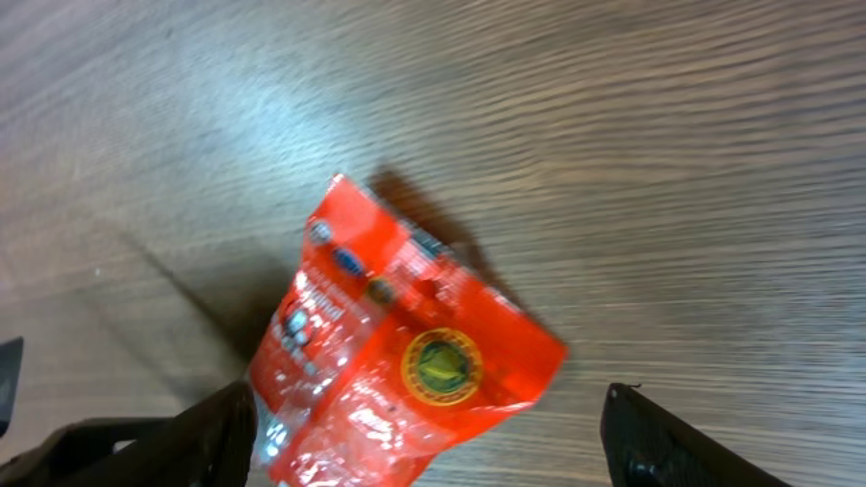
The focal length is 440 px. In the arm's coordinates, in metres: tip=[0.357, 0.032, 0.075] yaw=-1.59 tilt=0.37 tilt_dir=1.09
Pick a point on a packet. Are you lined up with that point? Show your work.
Packet: pixel (401, 359)
Where the gripper would land: (501, 276)
Gap right in the image: about -0.032 m
Gap up in the image: about -0.028 m
Image right, in the arm's axes = (cos(yaw), sin(yaw)) = (cos(-1.59), sin(-1.59)) = (-0.019, -1.000)
Image up, in the arm's axes = (-sin(yaw), cos(yaw)) = (1.000, -0.019)
Move = gap right * image right + gap up * image up = -0.032 * (-0.019, -1.000) + (-0.028) * (1.000, -0.019) = (-0.027, 0.033) m
Goal = tip + move = (0.357, 0.032) + (-0.027, 0.033) = (0.330, 0.065) m
Distance to move = sqrt((-0.027)^2 + 0.033^2) = 0.043 m
Lined up (within 0.02 m)? 0.043 >= 0.02, so no
